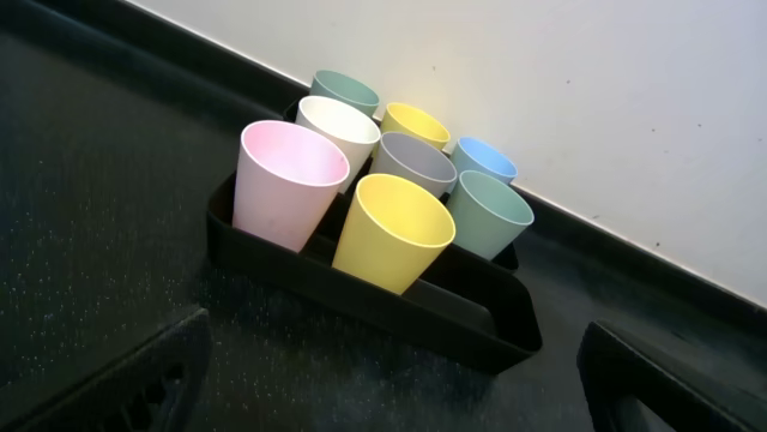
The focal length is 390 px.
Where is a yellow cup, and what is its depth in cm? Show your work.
Pixel: (390, 256)
Edge pixels: (348, 214), (440, 252)
Apparent size = √((440 − 348)² + (252 − 214)²) = 100 px
Physical size ≈ 7.1 cm
Depth = focal length × physical size ÷ apparent size = 390 × 7.1 ÷ 100 = 27.7 cm
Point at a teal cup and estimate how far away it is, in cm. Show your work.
Pixel: (494, 228)
Edge pixels: (449, 198), (519, 233)
Apparent size = √((519 − 449)² + (233 − 198)²) = 78 px
Physical size ≈ 7.4 cm
Depth = focal length × physical size ÷ apparent size = 390 × 7.4 ÷ 78 = 37.0 cm
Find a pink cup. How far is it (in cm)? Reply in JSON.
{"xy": [291, 163], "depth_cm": 33.1}
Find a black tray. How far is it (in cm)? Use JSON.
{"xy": [477, 292], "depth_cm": 37.2}
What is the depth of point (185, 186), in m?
0.338
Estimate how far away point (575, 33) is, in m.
0.489
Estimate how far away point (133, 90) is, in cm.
42.5
